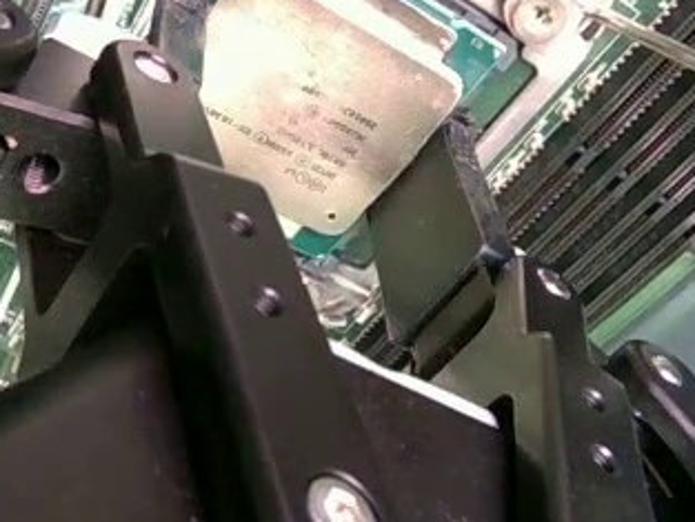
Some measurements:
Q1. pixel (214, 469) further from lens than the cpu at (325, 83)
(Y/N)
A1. N.

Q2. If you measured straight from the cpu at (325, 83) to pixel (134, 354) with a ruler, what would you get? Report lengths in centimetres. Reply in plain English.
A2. The cpu at (325, 83) and pixel (134, 354) sit about 8.0 cm from each other.

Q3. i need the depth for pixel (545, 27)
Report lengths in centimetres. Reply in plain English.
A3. The estimated depth of pixel (545, 27) from the camera is 14.5 cm.

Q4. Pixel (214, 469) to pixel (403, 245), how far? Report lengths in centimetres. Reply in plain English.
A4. The direct distance between pixel (214, 469) and pixel (403, 245) works out to 8.9 cm.

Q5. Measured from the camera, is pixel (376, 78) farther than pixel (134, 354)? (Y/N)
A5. Y.

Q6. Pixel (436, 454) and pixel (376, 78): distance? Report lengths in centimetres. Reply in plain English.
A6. A straight line from pixel (436, 454) to pixel (376, 78) would be 7.4 cm long.

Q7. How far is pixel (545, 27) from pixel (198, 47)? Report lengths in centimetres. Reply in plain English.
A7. The 3D distance between pixel (545, 27) and pixel (198, 47) comes to 5.6 cm.

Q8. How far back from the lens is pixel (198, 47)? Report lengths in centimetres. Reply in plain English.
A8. Pixel (198, 47) is at a depth of 13.0 cm.

